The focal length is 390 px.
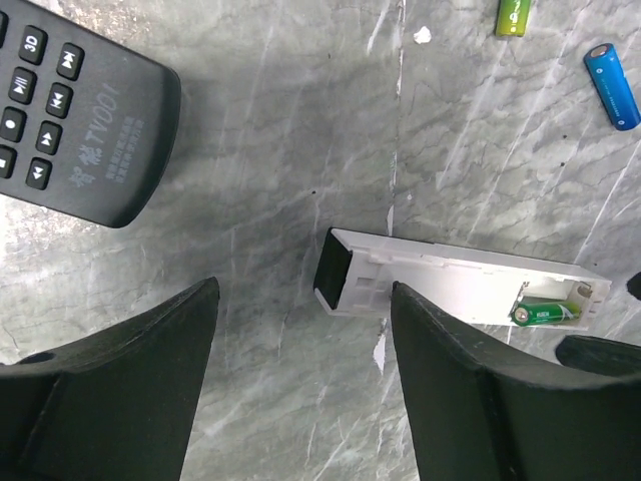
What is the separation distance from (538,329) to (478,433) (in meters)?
0.189

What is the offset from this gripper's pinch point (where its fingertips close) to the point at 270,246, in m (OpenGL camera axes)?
(-0.013, 0.017, -0.005)

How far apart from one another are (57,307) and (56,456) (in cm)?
9.0

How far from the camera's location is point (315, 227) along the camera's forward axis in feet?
0.518

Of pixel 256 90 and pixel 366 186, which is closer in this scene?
pixel 256 90

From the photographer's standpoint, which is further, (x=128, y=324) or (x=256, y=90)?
(x=256, y=90)

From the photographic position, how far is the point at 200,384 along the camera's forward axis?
0.130m

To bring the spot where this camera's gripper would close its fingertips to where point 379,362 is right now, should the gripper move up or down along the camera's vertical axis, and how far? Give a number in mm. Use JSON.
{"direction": "down", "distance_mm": 42}

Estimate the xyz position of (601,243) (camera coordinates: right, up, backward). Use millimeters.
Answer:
(158, 0, -217)

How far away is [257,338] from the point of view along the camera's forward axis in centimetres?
16.8

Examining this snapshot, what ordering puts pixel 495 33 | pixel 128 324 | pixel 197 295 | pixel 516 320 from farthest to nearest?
pixel 516 320 > pixel 495 33 > pixel 197 295 > pixel 128 324

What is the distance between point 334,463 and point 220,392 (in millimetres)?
86

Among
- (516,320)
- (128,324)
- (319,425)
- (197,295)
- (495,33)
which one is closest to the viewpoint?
(128,324)

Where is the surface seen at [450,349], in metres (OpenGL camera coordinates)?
(0.028, -0.023, -0.085)

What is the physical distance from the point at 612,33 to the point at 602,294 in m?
0.121

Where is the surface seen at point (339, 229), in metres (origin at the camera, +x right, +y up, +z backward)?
(0.008, 0.005, -0.160)

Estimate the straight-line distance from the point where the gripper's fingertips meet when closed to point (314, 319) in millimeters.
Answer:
30

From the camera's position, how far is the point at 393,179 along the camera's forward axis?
6.33 inches

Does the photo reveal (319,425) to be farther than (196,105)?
Yes

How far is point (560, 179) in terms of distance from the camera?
19.0 centimetres

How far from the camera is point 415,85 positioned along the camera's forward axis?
0.149m

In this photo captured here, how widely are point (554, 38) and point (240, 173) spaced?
14.1 cm

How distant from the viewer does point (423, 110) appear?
0.505 feet

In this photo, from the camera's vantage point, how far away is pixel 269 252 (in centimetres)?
15.5

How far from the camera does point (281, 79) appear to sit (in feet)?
0.437

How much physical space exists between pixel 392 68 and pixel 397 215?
0.058 m

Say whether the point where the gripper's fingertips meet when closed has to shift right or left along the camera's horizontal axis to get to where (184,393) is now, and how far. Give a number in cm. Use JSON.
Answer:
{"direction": "left", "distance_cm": 3.3}
